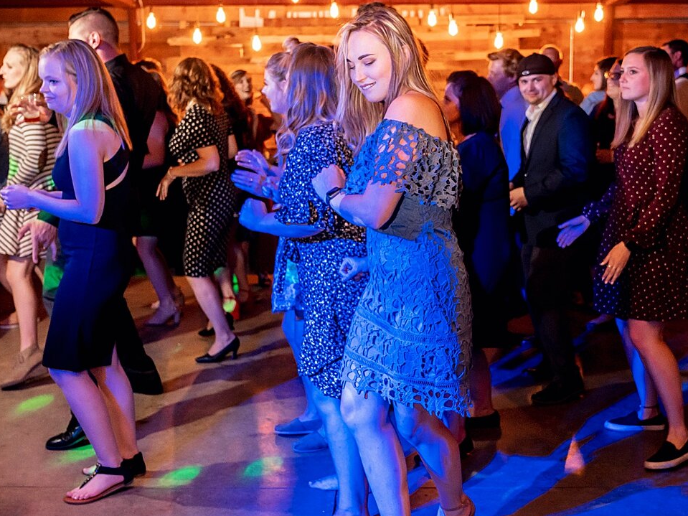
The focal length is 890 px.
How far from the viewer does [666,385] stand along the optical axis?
3.22m

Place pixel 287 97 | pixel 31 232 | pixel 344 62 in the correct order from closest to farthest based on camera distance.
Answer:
pixel 344 62
pixel 287 97
pixel 31 232

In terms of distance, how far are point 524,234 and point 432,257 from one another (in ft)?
7.96

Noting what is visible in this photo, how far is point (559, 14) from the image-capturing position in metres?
11.3

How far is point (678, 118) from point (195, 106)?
2.63 m

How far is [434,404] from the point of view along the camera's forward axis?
89.1 inches

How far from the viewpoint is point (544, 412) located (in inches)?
156

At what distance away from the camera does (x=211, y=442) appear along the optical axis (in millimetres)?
3667

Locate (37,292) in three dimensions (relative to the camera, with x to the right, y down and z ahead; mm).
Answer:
(-2249, 254, 6606)

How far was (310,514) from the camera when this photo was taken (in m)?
2.95

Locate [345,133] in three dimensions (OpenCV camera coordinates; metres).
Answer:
(0.00, -0.36, 2.58)

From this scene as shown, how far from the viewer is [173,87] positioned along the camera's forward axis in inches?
191

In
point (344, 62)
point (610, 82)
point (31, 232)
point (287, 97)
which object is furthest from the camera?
point (610, 82)

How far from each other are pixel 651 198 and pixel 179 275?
4992mm

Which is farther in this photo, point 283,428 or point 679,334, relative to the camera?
point 679,334

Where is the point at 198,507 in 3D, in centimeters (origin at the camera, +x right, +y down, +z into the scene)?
(-50, 85, 304)

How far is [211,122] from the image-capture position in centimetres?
488

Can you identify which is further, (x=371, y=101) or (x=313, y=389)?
(x=313, y=389)

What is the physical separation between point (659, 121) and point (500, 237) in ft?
2.41

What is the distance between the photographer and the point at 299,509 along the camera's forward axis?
3.00 metres

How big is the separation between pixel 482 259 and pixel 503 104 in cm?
144

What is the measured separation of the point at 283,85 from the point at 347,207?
1256mm

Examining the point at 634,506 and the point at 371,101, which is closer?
the point at 371,101
